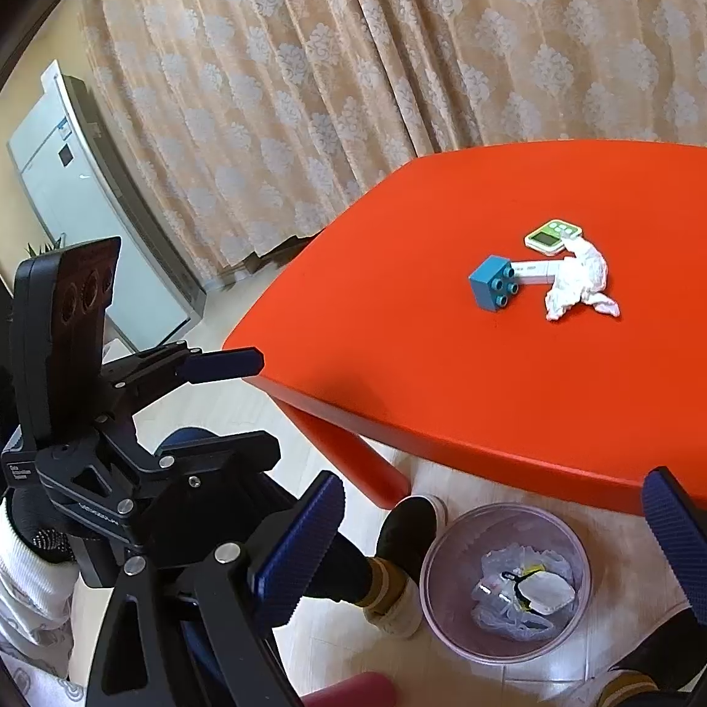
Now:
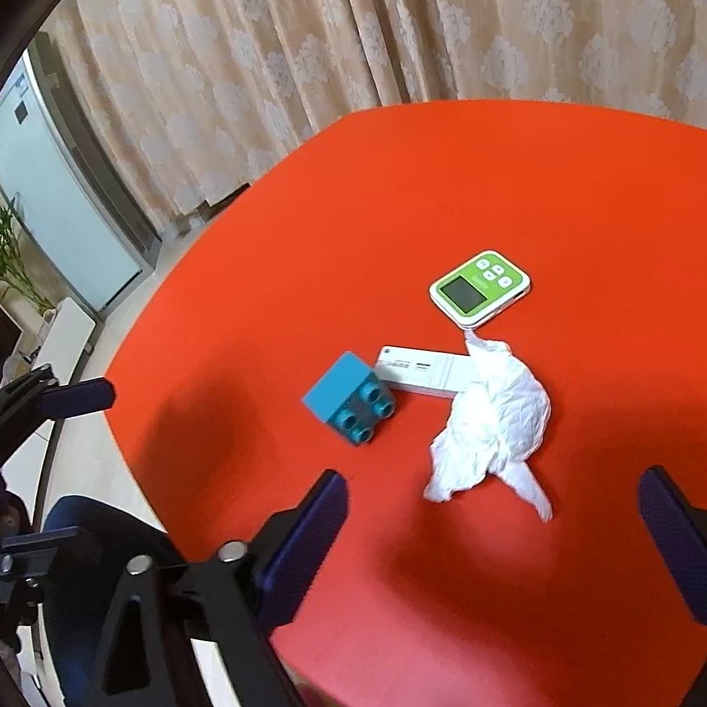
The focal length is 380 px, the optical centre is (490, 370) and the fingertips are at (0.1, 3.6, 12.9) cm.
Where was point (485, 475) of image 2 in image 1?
[579, 301]
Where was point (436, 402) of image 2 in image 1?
[541, 285]
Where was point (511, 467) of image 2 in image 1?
[593, 293]
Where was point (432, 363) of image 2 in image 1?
[536, 265]
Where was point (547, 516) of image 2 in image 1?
[616, 311]
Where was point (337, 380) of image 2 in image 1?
[489, 266]
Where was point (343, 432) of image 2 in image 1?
[494, 294]
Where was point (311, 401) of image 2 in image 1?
[475, 276]
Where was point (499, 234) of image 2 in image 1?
[558, 213]
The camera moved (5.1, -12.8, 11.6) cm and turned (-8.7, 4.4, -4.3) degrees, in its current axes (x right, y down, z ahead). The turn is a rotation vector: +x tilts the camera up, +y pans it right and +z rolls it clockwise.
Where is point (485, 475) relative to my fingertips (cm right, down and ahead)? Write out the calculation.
In image 1: (579, 301)
Lens distortion: small
With the camera's turn undone = (579, 301) rotated by (8.7, -4.4, 4.3) degrees = (559, 247)
Disparity in y = 247 - 475 = -228 px
Pixels from centre = 247 - 370 = -123 px
Depth = (focal length * move down - pixels from centre * move ahead) / disparity = (380 * (-12.8) - (-123) * 11.6) / (-228) = (-4864 - (-1426.8)) / (-228) = -3437.2 / (-228) = 15.1 cm
Right of the camera: about -0.2 cm
Down from the camera: about 4.3 cm
From the fingertips = (right, down, depth) - fingertips = (-0.2, 4.3, 15.1) - (0.1, 3.6, 12.9) = (-0.3, 0.7, 2.2) cm
Between the fingers? no
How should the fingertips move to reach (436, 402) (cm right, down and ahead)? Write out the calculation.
In image 1: (541, 285)
Lens distortion: small
With the camera's turn undone = (541, 285) rotated by (8.7, -4.4, 4.3) degrees = (522, 226)
Disparity in y = 226 - 402 = -176 px
Pixels from centre = 226 - 370 = -144 px
Depth = (focal length * move down - pixels from centre * move ahead) / disparity = (380 * (-12.8) - (-144) * 11.6) / (-176) = (-4864 - (-1670.4)) / (-176) = -3193.6 / (-176) = 18.1 cm
Right of the camera = (x - centre x) * depth / focal length = (436 - 490) * 18.1 / 380 = -2.6 cm
Down from the camera = (y - centre y) * depth / focal length = (402 - 370) * 18.1 / 380 = 1.5 cm
From the fingertips = (right, down, depth) - fingertips = (-2.6, 1.5, 18.1) - (0.1, 3.6, 12.9) = (-2.7, -2.1, 5.2) cm
Between the fingers? no
